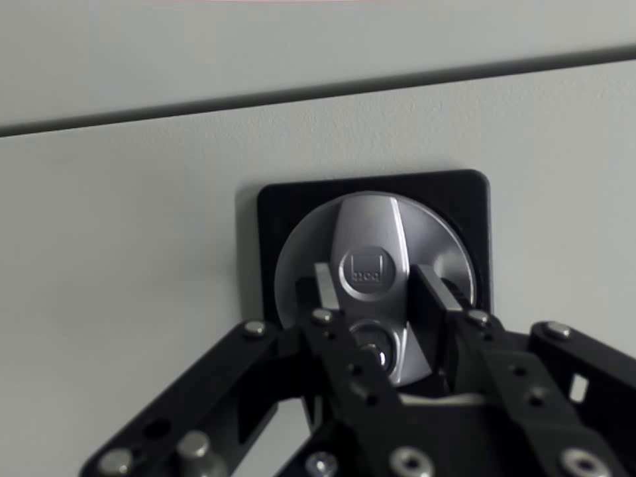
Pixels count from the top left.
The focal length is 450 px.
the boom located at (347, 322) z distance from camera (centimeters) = not in this picture
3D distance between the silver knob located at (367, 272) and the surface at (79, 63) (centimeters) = 16.3
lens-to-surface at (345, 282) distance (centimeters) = 16.7
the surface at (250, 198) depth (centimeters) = 18.8
